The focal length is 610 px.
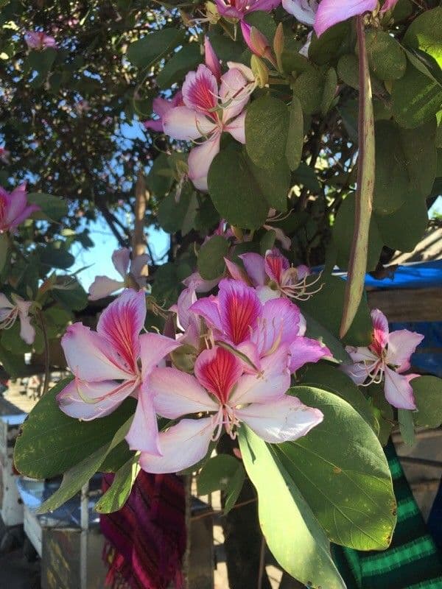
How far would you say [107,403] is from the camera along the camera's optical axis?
49 centimetres

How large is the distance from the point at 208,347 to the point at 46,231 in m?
2.58

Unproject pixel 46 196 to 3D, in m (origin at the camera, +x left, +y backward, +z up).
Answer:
(0.36, -1.26, 0.20)

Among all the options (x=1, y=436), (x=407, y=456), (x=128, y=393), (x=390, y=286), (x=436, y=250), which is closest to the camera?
(x=128, y=393)

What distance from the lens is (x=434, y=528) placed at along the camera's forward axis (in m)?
1.72

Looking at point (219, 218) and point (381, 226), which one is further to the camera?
point (219, 218)

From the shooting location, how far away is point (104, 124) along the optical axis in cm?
310

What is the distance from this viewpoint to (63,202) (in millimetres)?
1257

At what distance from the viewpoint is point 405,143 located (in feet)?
1.99

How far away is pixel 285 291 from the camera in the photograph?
2.32ft

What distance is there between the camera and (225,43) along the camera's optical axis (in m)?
0.80

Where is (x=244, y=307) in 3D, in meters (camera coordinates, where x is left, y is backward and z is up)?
(-0.02, -0.48, -0.01)

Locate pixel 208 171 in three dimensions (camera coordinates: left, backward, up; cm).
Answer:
(2, -72, 14)

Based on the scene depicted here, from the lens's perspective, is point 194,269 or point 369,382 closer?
point 369,382

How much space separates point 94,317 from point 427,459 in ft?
4.36

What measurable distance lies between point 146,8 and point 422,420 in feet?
4.17

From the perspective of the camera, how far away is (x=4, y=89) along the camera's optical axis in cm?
263

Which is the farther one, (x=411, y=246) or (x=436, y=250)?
(x=436, y=250)

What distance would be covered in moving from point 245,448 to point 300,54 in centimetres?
37

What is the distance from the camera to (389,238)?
2.52ft

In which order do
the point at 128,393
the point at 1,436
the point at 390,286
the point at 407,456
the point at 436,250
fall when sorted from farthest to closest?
the point at 1,436
the point at 436,250
the point at 407,456
the point at 390,286
the point at 128,393

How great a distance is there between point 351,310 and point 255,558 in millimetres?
1636

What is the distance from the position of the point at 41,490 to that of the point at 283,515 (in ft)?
11.8
